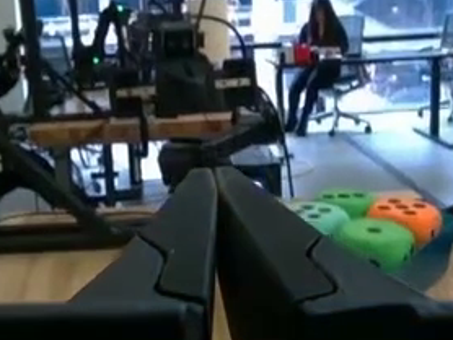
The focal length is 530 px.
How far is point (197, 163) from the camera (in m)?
0.772
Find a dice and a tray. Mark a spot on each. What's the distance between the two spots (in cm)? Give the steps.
Dice: pixel (372, 243), depth: about 58.1 cm
Tray: pixel (445, 248), depth: about 65.8 cm
Offset across the image: about 12.4 cm
Depth offset = 65.8 - 58.1 = 7.7 cm
Total distance = sqrt(offset across the image^2 + depth offset^2) = sqrt(12.4^2 + 7.7^2) = 14.6 cm
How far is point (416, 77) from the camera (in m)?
4.633
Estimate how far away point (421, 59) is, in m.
4.494
